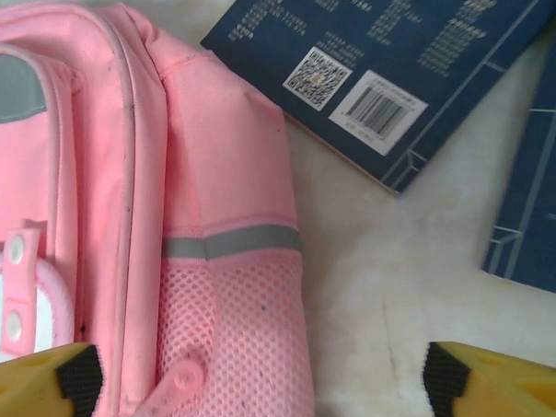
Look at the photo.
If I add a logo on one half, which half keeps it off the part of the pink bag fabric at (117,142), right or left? right
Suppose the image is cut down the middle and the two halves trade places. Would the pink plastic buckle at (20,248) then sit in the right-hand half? yes
